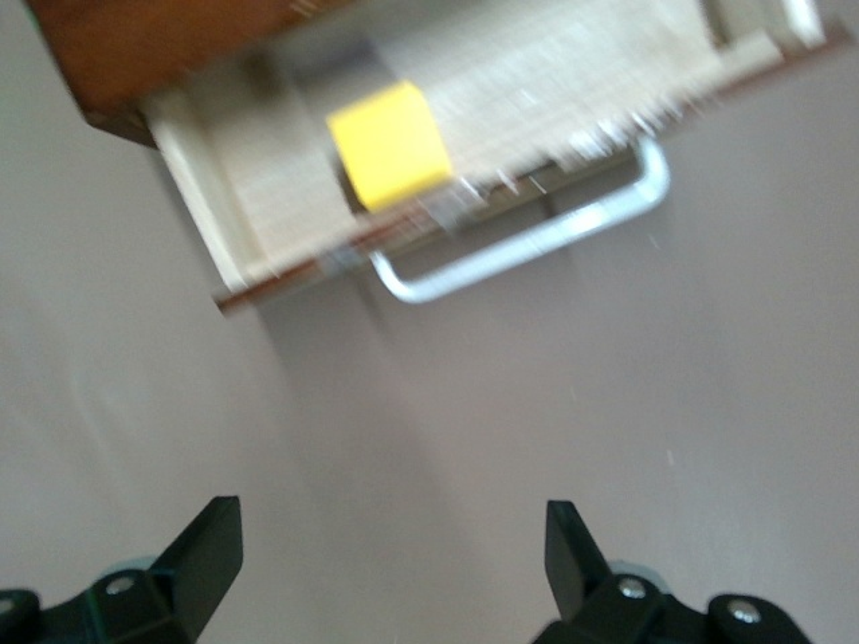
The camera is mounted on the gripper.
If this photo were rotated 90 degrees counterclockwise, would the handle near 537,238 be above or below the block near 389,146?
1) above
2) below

1

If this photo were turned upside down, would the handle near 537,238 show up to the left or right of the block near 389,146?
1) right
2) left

2

